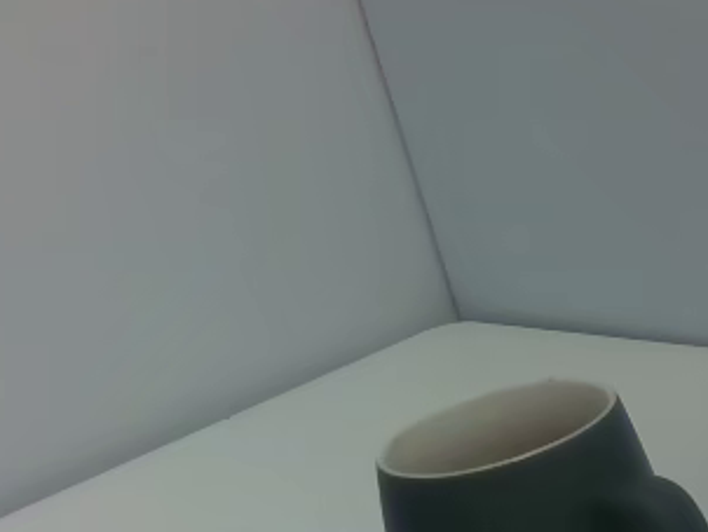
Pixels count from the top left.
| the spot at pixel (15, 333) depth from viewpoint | 858 mm |
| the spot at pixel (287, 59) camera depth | 923 mm |
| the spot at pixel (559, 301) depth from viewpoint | 859 mm |
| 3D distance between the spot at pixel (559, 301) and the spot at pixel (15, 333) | 328 mm |
